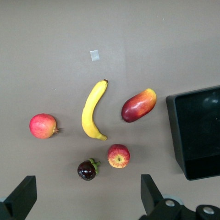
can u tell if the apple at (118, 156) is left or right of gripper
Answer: right
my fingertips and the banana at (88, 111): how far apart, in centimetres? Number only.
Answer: 37.7
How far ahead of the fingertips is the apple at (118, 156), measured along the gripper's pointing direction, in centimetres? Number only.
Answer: 34.5
